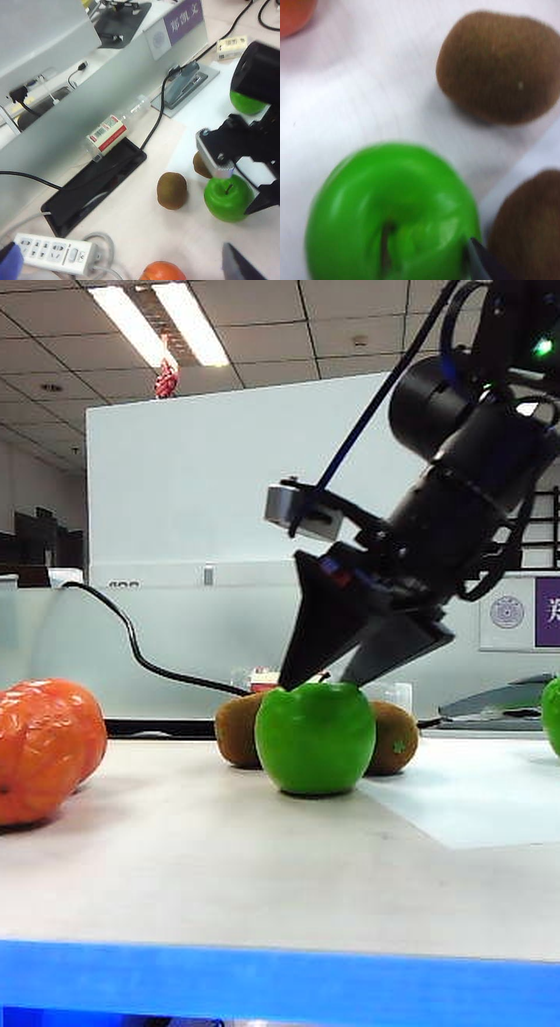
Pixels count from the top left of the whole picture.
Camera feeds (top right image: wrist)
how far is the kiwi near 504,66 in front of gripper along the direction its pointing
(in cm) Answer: 7.2 centimetres
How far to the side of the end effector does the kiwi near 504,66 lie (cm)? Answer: right by 6.6 centimetres
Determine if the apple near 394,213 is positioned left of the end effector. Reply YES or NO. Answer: NO
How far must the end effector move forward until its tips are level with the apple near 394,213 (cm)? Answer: 1.3 centimetres
